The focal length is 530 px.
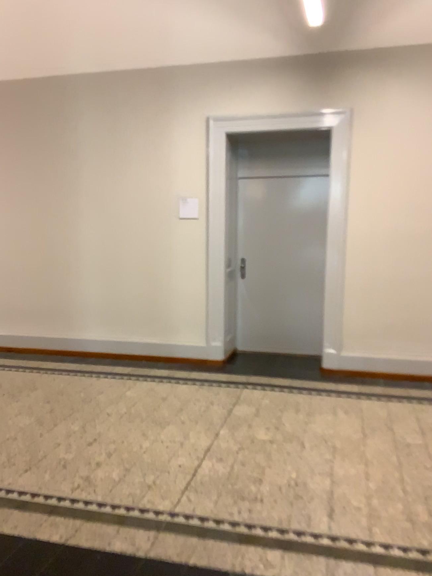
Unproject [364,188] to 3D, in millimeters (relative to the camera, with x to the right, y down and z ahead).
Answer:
(1377, -923, 4924)

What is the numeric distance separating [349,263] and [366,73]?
68.8 inches

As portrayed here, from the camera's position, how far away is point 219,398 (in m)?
4.55

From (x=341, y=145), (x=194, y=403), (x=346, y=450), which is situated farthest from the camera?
(x=341, y=145)

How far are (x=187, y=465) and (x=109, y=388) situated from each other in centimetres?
171

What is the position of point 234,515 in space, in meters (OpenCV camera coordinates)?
(0.10, 1.18, 2.74)

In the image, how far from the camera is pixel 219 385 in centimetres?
493

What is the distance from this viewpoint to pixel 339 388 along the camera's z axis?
483 cm

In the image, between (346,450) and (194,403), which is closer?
(346,450)

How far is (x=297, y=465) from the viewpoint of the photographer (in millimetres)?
3302

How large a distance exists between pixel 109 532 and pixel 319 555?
100 centimetres

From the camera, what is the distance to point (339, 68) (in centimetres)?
501

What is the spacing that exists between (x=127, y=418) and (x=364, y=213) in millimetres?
2826

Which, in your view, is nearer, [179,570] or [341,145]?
[179,570]

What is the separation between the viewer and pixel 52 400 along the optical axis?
174 inches

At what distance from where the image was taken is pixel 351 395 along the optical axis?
15.2ft

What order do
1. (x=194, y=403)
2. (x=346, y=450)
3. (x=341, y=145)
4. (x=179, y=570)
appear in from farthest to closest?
(x=341, y=145)
(x=194, y=403)
(x=346, y=450)
(x=179, y=570)

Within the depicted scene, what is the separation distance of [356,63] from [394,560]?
4216mm

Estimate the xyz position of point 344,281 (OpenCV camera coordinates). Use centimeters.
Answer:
(121, -7, 500)

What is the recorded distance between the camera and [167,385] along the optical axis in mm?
4905

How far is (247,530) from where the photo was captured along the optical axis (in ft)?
8.54

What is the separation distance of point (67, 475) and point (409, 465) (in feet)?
6.90
